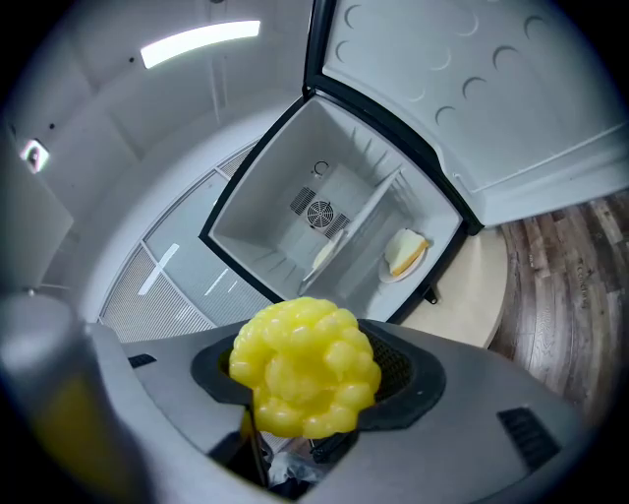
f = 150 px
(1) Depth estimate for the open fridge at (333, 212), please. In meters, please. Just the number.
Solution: 0.446
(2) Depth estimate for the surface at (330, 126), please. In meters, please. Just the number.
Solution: 0.279
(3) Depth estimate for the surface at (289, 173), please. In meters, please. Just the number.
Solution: 0.389
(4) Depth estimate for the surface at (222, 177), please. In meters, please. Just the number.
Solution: 1.373
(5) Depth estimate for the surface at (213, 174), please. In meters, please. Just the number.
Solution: 1.352
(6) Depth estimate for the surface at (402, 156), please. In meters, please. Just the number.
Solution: 0.231
